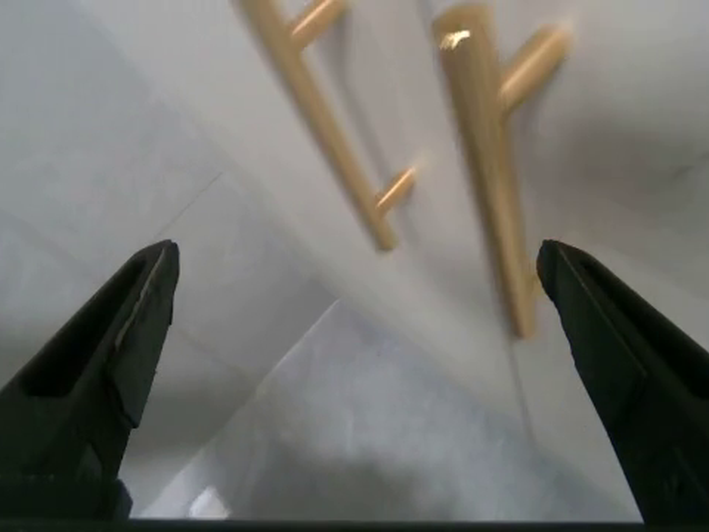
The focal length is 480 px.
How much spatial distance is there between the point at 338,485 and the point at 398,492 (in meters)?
0.097

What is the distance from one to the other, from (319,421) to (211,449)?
225mm

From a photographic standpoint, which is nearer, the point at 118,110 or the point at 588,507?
the point at 118,110

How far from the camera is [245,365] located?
851 millimetres

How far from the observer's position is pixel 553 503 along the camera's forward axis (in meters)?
0.655

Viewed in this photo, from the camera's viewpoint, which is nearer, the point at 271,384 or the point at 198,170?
the point at 198,170

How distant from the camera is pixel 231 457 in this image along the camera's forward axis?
2.822 ft

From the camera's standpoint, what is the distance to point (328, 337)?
35.44 inches

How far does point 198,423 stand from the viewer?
2.799ft

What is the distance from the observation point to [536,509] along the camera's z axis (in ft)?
2.160

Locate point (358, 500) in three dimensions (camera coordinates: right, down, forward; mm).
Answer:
(5, 361, 743)

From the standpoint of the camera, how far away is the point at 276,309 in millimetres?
829

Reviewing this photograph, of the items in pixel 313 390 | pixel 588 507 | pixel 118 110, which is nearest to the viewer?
pixel 118 110

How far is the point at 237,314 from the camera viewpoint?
2.536ft

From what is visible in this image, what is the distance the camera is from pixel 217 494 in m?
0.837

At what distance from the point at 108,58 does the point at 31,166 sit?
5.32 inches

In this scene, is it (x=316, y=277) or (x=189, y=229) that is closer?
(x=189, y=229)

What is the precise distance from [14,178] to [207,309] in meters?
0.327

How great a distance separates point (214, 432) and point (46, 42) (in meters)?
0.702

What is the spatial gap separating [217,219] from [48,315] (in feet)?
0.791

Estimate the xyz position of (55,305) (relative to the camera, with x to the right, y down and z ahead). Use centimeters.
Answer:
(-36.6, 4.8, 56.8)

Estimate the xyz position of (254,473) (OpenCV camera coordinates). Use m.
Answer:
(-0.174, 0.361, 0.829)

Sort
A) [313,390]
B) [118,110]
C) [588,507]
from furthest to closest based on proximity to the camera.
[313,390] > [588,507] > [118,110]
